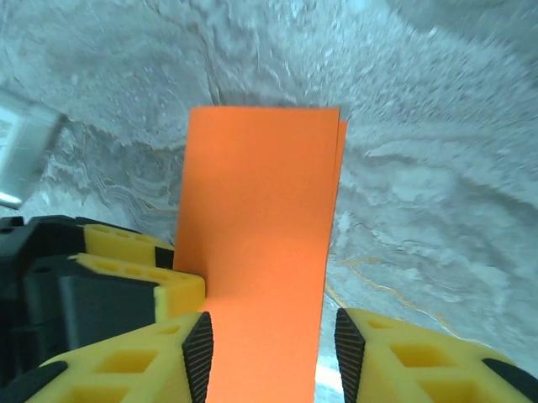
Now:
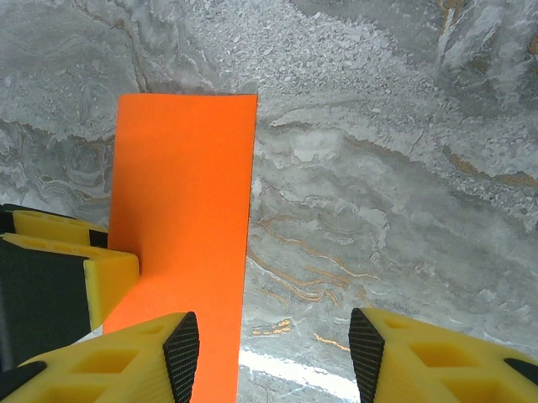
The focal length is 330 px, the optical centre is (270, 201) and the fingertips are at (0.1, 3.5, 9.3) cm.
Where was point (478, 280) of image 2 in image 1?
out of view
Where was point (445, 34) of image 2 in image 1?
out of view
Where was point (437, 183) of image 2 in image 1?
out of view
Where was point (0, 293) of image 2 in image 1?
[74, 319]
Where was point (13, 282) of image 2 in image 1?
[85, 309]
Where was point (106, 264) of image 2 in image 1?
[175, 290]
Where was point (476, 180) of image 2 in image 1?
out of view
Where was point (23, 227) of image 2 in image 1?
[93, 245]
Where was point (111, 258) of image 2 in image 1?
[179, 282]
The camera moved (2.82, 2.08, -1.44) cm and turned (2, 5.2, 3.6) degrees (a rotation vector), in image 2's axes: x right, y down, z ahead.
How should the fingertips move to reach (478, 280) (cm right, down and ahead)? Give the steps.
Same point in image 1: out of view, so can't triangulate
Estimated depth ≈ 12.4 cm
Right of the camera ≈ 8.0 cm
Down from the camera ≈ 3.0 cm
Offset = (right, down, depth) − fingertips = (8.0, 3.0, 12.4) − (0.1, 3.5, 9.3) = (7.9, -0.5, 3.1) cm
Would closing now pinch that exact spot? no
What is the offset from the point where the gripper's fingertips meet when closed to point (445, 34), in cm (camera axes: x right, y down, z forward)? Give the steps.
Same point in image 1: out of view, so can't triangulate
Estimated depth ≈ 13.3 cm
Right of the camera ≈ 7.2 cm
Down from the camera ≈ -6.9 cm
Offset = (right, down, depth) − fingertips = (7.2, -6.9, 13.3) − (0.1, 3.5, 9.3) = (7.1, -10.4, 4.0) cm
Would closing now pinch that exact spot? no
